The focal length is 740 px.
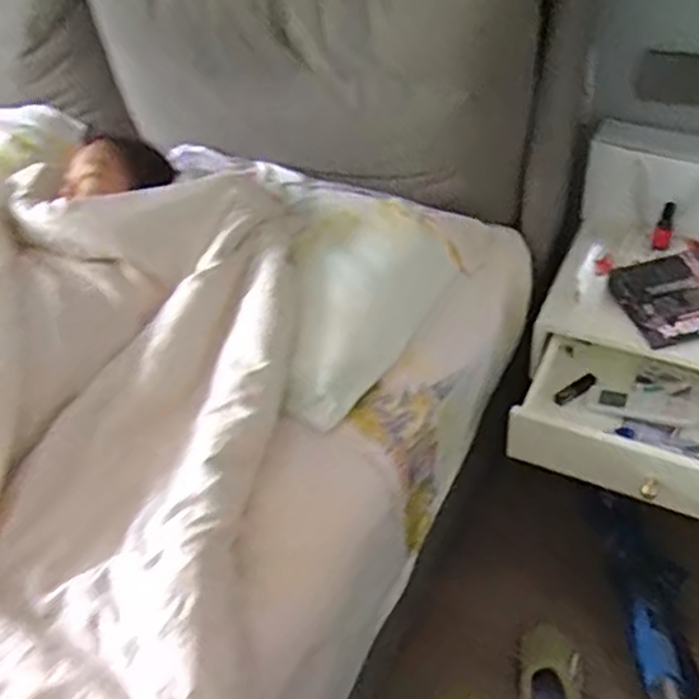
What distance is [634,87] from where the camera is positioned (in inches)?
46.16

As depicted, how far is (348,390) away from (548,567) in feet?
1.666

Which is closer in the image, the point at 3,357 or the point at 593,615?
the point at 3,357

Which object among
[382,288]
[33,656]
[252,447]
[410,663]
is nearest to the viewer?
[33,656]

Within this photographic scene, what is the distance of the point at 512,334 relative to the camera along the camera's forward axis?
4.072 feet

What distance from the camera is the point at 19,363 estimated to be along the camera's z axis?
0.995 meters

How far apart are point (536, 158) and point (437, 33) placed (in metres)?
0.277

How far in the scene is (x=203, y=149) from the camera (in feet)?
4.516

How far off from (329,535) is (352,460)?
10.6 cm

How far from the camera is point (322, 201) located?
47.90 inches

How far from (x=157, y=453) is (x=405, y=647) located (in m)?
0.567

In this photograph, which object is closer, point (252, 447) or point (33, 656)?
point (33, 656)

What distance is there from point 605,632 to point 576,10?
965mm

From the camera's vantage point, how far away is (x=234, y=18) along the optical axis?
1.254 meters

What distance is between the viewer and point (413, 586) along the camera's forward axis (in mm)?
1309

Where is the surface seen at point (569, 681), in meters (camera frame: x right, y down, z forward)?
(0.349, 0.526, 1.205)

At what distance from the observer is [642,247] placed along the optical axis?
128.9 cm

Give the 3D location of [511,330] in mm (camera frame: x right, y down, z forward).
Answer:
(269, -32, 1233)

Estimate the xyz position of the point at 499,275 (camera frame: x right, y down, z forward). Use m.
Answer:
(0.244, -0.120, 1.200)

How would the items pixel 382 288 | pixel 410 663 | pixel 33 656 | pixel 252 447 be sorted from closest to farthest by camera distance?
pixel 33 656 < pixel 252 447 < pixel 382 288 < pixel 410 663

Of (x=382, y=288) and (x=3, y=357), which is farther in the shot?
(x=382, y=288)

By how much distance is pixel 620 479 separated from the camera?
1.079m

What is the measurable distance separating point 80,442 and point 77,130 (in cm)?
80.1
